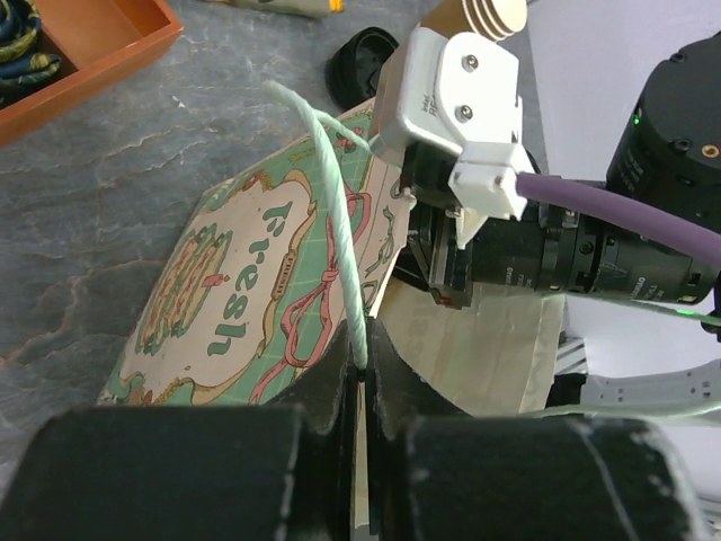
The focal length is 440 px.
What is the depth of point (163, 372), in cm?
24.4
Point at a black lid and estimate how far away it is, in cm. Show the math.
Position in the image: (354, 67)
Opposite edges: (333, 96), (392, 36)
Size in the image = sqrt((392 - 333)^2 + (96 - 36)^2) = 84 px
True size: about 9.6 cm
Distance = focal length * true size / size in the image = 440 * 9.6 / 84 = 50.3 cm
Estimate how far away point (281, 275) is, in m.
0.202
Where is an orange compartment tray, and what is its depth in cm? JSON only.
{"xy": [106, 40], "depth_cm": 34.1}
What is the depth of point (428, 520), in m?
0.029
